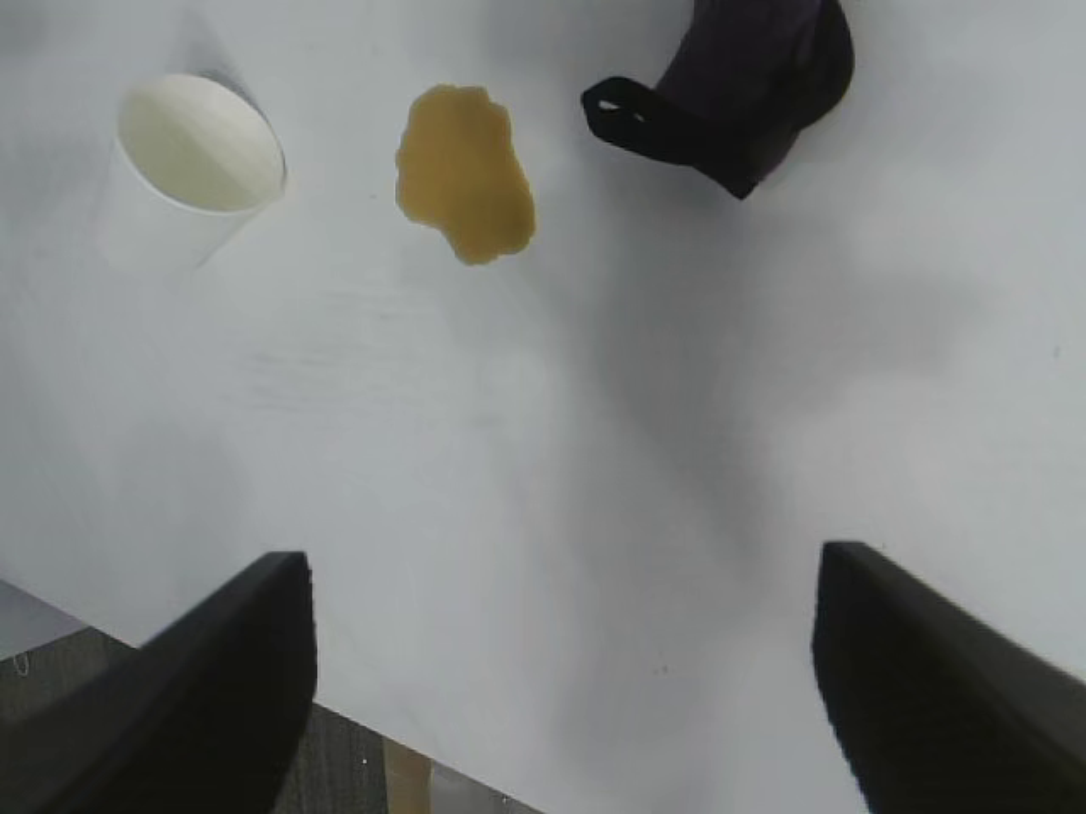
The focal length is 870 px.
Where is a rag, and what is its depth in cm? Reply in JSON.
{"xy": [738, 77], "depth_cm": 24.3}
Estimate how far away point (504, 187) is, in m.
0.329
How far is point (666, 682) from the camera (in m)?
0.325
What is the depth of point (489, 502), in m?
0.359
